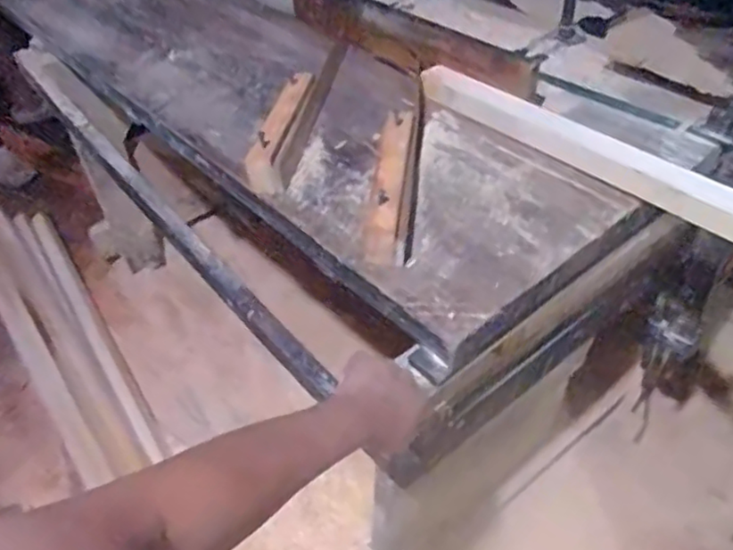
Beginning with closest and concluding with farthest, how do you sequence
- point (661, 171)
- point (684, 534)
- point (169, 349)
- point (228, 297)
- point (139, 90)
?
point (661, 171) < point (228, 297) < point (139, 90) < point (684, 534) < point (169, 349)

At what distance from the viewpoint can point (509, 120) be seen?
2.986 feet

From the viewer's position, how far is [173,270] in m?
1.75

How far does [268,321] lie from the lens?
947mm

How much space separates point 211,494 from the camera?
15.46 inches

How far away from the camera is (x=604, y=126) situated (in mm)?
900

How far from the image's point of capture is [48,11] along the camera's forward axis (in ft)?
4.25

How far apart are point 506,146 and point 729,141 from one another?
0.29 m

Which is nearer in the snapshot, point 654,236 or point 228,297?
point 654,236

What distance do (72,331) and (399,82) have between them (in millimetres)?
1226

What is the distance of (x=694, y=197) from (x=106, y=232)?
4.589 feet

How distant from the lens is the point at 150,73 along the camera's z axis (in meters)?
1.09

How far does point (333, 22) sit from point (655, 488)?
1.21 metres

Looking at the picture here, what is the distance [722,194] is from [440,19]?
24.66 inches

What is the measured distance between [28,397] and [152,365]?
0.29 meters

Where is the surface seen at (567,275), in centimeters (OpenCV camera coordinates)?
(23.8, 0.0, 75.4)

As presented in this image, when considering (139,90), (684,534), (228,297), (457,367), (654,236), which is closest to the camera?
(457,367)

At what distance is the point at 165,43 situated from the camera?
1253 mm

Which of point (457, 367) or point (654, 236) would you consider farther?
point (654, 236)

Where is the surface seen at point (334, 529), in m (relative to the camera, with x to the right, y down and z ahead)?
(-0.062, 0.498, 1.228)

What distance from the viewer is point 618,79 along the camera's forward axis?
1.00 m

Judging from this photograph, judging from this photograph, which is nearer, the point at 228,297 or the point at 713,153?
the point at 713,153

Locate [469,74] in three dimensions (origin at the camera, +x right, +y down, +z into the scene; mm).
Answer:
(154, -299, 966)
